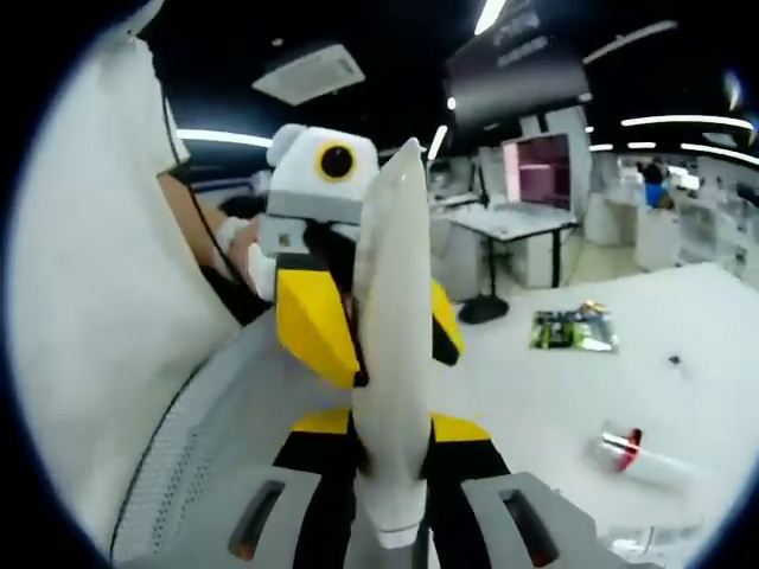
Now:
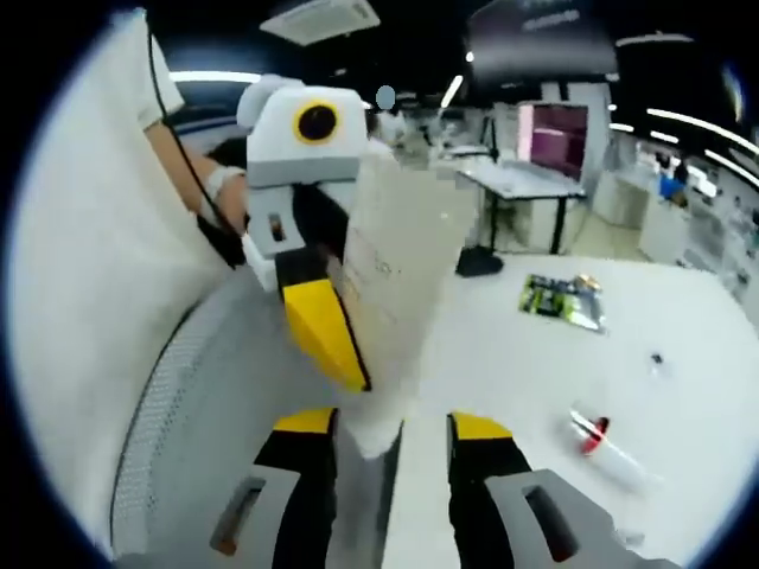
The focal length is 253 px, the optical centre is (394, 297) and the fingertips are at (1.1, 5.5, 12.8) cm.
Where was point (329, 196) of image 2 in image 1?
[343, 235]
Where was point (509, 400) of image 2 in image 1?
[534, 435]
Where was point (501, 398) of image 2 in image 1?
[526, 436]
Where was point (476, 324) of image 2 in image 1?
[490, 368]
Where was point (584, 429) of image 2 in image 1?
[617, 446]
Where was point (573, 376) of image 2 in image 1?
[595, 399]
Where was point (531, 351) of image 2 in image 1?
[549, 385]
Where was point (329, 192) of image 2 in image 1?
[343, 232]
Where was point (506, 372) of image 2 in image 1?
[528, 410]
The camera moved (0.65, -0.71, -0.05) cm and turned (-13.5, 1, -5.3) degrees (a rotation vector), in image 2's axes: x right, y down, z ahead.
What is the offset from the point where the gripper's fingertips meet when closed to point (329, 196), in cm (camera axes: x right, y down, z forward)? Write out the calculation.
Match in image 1: (343, 235)
Lens distortion: too large to triangulate
Depth by eye ≈ 14.3 cm
Right of the camera ≈ -4.0 cm
Down from the camera ≈ -6.2 cm
Offset = (right, down, depth) − fingertips = (-4.0, -6.2, 14.3) − (1.1, 5.5, 12.8) = (-5.1, -11.7, 1.5) cm
Between the fingers? no
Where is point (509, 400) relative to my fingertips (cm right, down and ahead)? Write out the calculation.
Match in image 1: (534, 435)
Lens distortion: too large to triangulate
Depth by eye ≈ 24.3 cm
Right of the camera ≈ 12.7 cm
Down from the camera ≈ 11.4 cm
Offset = (right, down, depth) − fingertips = (12.7, 11.4, 24.3) − (1.1, 5.5, 12.8) = (11.6, 5.9, 11.5) cm
Between the fingers? no
